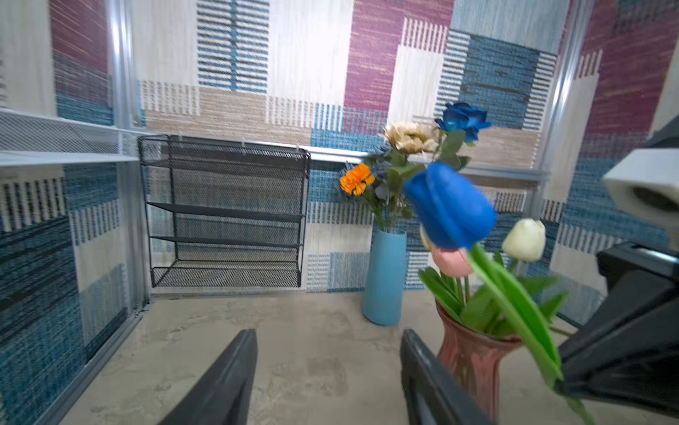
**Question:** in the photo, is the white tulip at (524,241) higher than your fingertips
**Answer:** Yes.

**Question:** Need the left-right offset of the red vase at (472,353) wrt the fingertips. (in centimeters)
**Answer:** Probably 17 cm to the right.

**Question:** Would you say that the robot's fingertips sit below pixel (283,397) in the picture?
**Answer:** No.

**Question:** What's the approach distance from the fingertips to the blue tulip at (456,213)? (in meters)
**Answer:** Roughly 0.04 m.

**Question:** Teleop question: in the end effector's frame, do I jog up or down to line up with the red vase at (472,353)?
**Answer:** In the gripper frame, the vertical direction toward the red vase at (472,353) is down.

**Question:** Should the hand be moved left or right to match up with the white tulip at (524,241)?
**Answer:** Going by the photo, right.

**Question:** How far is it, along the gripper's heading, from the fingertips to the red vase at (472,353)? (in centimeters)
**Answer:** Estimated 11 cm.

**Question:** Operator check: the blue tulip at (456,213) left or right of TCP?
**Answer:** Right for the blue tulip at (456,213).

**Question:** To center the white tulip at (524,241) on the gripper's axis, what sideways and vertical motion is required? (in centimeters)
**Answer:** Move 22 cm to the right and 6 cm down.

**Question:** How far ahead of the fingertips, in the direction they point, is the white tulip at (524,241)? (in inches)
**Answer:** Roughly 6 in ahead of the tips.

